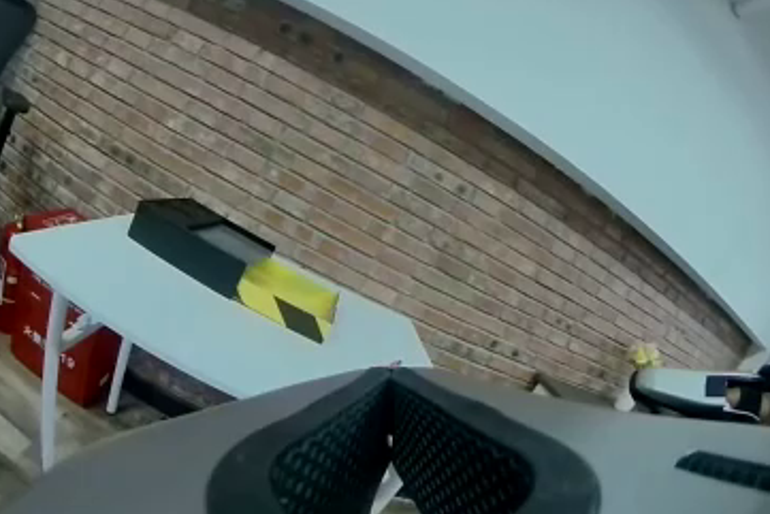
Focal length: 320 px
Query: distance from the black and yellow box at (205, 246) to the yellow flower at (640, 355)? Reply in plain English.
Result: The black and yellow box at (205, 246) and the yellow flower at (640, 355) are 1547 mm apart.
